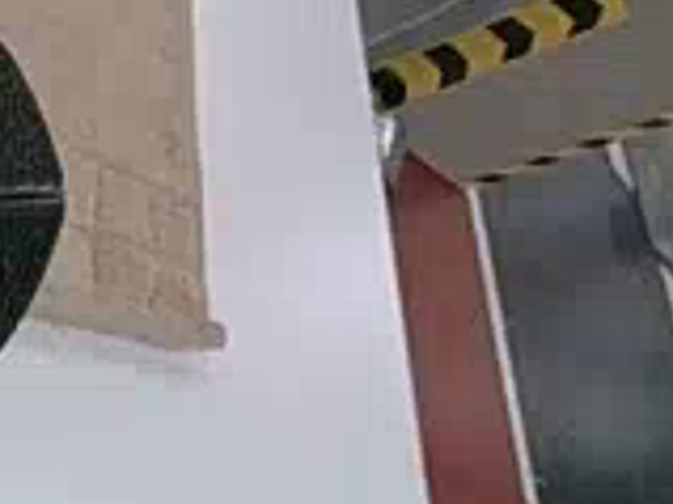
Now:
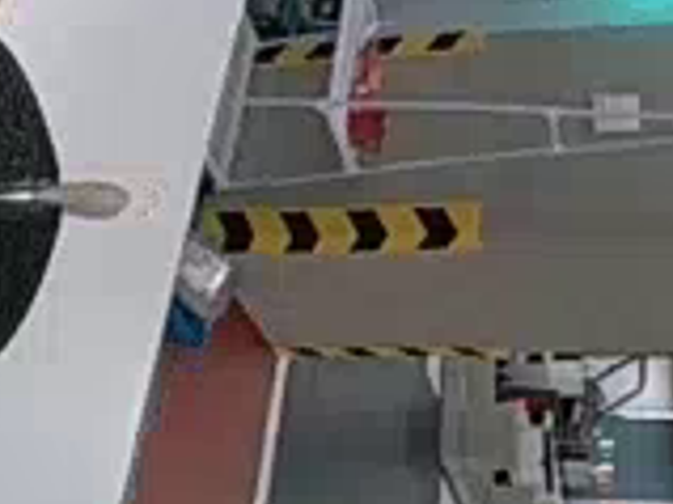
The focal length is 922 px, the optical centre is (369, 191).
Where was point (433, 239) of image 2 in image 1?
[581, 22]
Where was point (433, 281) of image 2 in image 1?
[594, 64]
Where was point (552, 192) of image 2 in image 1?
out of view
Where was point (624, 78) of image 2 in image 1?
out of view
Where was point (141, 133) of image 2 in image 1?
out of view
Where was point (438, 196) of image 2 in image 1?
out of view
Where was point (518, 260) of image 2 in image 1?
out of view
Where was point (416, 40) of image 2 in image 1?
out of view
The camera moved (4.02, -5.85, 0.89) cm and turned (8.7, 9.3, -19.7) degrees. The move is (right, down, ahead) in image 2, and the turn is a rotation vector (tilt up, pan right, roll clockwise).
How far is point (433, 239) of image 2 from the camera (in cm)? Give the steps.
In image 1: (581, 22)
Lens distortion: small
Corrected for the turn = (581, 22) rotated by (-8.7, -9.3, 19.7) degrees = (448, 217)
Disparity in y = 217 - 239 = -22 px
Pixels from centre = 217 - 191 = 26 px
Depth = (focal length * move down - pixels from centre * move ahead) / disparity = (922 * (-5.85) - 26 * 0.89) / (-22) = (-5393.7 - 23.14) / (-22) = -5416.84 / (-22) = 246.2 cm
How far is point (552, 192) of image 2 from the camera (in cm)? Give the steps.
In image 1: out of view, so can't triangulate
Estimated depth ~ 240.1 cm
